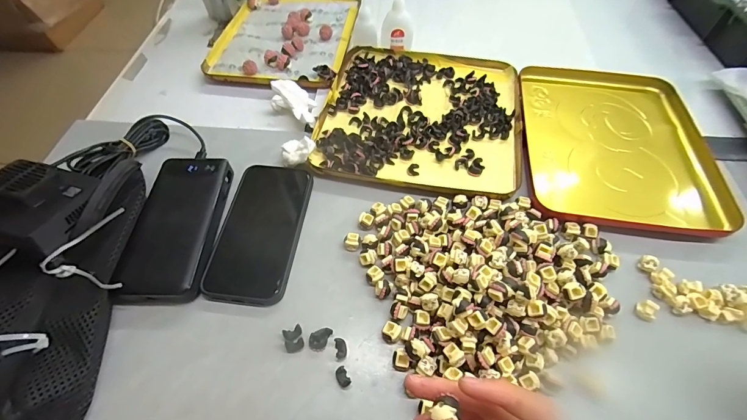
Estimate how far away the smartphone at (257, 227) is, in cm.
36.4
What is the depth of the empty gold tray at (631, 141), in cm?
42.7
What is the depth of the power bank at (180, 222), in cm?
35.6
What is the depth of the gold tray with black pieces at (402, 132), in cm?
45.7
